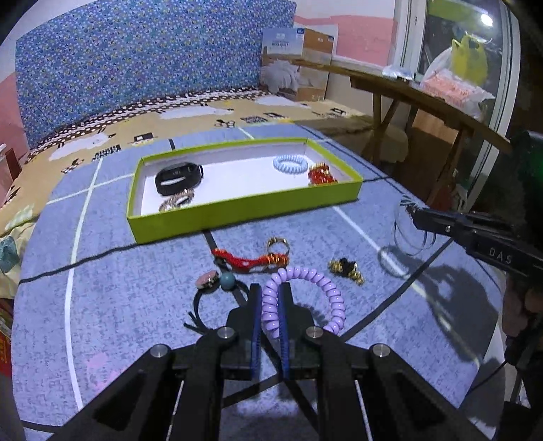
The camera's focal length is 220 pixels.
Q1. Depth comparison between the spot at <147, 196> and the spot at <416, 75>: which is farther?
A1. The spot at <416, 75> is further away.

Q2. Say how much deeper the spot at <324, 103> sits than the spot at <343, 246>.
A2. Roughly 41.5 in farther from the camera.

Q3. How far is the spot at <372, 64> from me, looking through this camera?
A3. 40.6 in or so.

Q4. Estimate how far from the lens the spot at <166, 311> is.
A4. About 5.7 in.

